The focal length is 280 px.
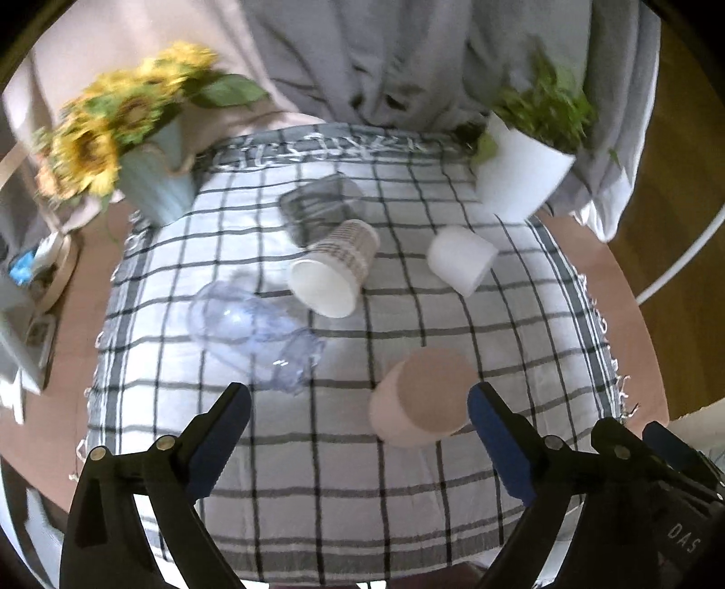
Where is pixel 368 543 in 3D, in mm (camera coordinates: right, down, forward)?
(9, 215, 187)

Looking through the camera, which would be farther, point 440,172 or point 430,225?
point 440,172

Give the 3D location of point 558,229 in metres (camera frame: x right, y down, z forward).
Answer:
(0.367, -0.144, 0.402)

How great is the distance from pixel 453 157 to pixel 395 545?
1.904 ft

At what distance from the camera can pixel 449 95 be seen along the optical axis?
33.6 centimetres

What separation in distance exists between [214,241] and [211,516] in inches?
13.33

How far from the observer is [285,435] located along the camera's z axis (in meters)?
0.23

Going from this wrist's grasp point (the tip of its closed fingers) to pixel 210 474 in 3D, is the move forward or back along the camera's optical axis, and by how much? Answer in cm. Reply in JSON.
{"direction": "back", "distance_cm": 6.1}

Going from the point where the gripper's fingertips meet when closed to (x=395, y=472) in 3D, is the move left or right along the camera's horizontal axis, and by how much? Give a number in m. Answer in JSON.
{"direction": "right", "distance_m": 0.033}

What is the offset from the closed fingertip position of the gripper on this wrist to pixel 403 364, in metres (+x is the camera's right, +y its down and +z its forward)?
(0.028, 0.000, 0.037)

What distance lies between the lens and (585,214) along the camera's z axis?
1.319ft

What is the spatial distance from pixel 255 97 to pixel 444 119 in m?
0.33

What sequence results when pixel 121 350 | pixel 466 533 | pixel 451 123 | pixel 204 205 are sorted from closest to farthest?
pixel 466 533 → pixel 121 350 → pixel 204 205 → pixel 451 123

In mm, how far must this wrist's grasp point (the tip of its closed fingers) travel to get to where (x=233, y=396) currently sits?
60

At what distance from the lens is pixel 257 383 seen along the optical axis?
257 millimetres

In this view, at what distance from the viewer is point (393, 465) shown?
226mm

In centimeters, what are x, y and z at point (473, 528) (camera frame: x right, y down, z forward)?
(11.2, 21.6, 19.1)

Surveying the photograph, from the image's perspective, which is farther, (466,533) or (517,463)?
(466,533)

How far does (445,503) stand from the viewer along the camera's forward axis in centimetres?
20.7

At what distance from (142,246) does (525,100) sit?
60.0 cm

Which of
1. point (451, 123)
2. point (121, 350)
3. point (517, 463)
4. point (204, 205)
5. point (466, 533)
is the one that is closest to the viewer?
point (517, 463)

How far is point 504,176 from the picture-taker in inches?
12.96

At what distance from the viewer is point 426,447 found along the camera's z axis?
23.4 cm

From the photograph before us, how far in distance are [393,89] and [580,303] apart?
44.4 centimetres

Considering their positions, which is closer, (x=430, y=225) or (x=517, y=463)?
(x=517, y=463)

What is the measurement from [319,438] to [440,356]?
5.60 inches

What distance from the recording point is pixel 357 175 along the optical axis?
412 millimetres
